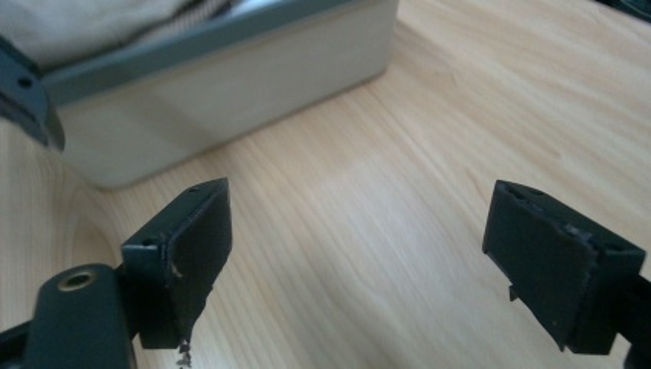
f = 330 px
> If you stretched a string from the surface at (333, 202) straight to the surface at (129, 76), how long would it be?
0.128 m
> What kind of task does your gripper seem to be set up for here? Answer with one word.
Grasping
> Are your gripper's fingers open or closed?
The gripper's fingers are open.
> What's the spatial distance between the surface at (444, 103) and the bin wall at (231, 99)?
0.155 m
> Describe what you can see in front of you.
Two black gripper fingers are spread over a light wood-grain surface, with nothing held between them. Behind them, at the upper left, is part of a pale container with a grey-blue rim and some light-coloured material inside it. Another dark part juts in at the left edge.
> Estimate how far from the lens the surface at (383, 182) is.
0.213 m
